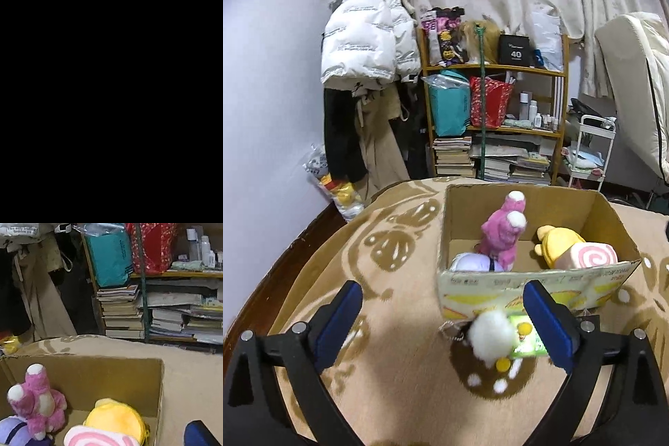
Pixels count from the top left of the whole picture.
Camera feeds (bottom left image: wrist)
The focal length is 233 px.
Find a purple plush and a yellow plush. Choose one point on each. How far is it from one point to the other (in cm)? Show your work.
Purple plush: at (14, 433), depth ≈ 29.1 cm
Yellow plush: at (115, 414), depth ≈ 28.6 cm
Difference across the image ≈ 13.8 cm
Depth difference = 29.1 - 28.6 = 0.5 cm
Straight-line distance = √(difference across the image² + depth difference²) = √(13.8² + 0.5²) = 13.8 cm
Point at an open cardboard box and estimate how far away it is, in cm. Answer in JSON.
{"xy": [89, 370], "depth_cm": 30.7}
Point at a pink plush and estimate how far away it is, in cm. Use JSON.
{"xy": [38, 403], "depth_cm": 28.9}
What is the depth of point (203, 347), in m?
1.054
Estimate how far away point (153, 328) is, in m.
1.094
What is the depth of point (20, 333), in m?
1.162
